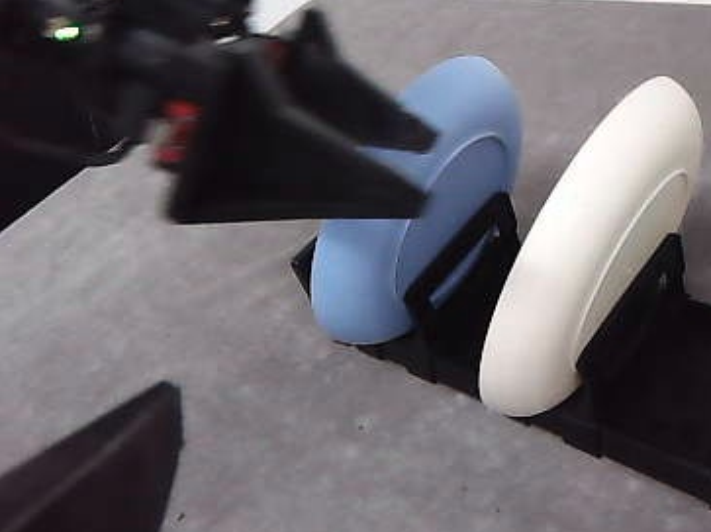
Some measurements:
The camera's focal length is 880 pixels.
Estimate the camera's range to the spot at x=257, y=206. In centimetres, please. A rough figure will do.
Looks like 34 cm.
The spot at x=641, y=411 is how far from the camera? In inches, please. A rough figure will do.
About 19 in from the camera.
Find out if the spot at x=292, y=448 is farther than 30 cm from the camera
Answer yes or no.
Yes
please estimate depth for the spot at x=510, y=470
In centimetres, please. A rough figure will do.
51 cm.
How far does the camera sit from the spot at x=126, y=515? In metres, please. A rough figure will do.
I'd estimate 0.11 m.
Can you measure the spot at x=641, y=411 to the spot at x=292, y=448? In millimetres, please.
Approximately 223 mm.
